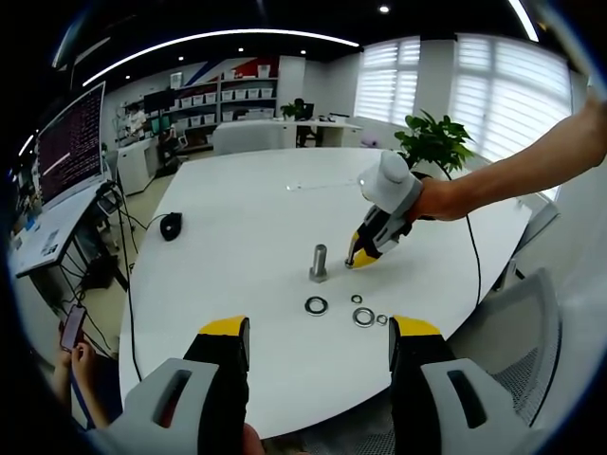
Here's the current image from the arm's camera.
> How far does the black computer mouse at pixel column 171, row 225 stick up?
3.3 centimeters
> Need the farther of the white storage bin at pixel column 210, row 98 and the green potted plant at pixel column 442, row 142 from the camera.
The white storage bin
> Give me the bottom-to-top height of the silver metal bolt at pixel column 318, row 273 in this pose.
6.7 centimeters
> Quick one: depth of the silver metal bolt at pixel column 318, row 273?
33.5 centimeters
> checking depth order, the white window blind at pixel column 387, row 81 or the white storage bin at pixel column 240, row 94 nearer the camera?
The white window blind
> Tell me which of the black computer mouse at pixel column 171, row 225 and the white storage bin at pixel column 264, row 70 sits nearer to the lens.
The black computer mouse
